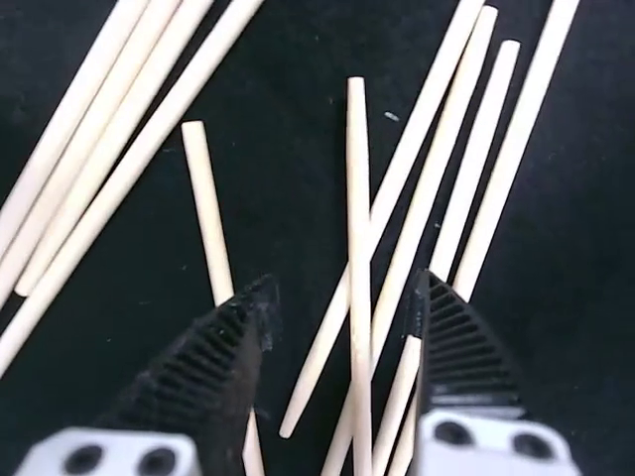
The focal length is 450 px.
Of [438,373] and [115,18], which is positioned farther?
[115,18]

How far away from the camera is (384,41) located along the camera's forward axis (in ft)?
0.393

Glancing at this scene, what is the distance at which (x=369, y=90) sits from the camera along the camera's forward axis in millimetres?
122

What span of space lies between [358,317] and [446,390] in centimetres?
5.0

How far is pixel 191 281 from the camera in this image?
0.132 meters

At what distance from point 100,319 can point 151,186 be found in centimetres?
4.3

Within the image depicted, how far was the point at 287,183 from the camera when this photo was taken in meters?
0.127

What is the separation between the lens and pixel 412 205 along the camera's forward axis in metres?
0.129

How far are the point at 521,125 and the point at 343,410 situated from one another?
0.100 meters

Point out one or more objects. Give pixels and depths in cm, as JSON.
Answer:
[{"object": "loose chopsticks", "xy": [357, 248], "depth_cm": 13.0}]

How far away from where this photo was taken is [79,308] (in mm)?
133

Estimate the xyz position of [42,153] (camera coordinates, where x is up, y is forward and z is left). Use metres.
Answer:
(0.021, 0.121, 0.072)

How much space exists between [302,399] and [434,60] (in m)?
0.107

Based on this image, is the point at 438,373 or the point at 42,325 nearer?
the point at 438,373

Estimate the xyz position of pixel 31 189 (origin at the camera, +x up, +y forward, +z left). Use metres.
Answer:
(0.011, 0.123, 0.076)

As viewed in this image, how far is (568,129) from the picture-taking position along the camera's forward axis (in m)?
0.126

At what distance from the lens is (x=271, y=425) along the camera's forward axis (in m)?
0.144
